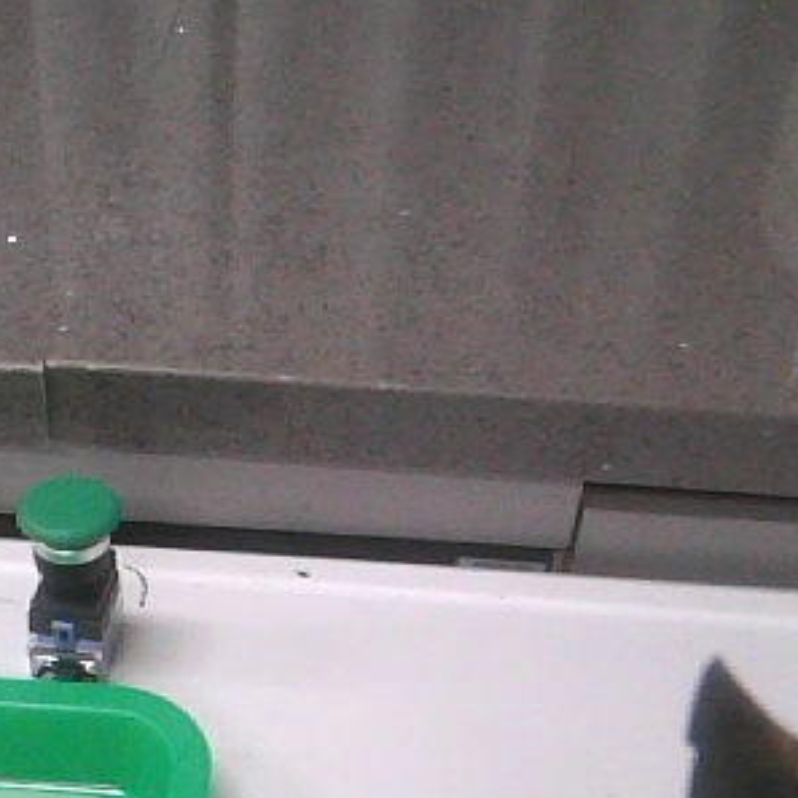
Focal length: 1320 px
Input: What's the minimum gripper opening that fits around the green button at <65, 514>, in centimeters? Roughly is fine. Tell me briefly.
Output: In reality, the green button at <65, 514> is 4cm wide.
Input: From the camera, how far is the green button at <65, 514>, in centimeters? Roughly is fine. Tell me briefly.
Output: Measured from the camera, the green button at <65, 514> is 48cm away.
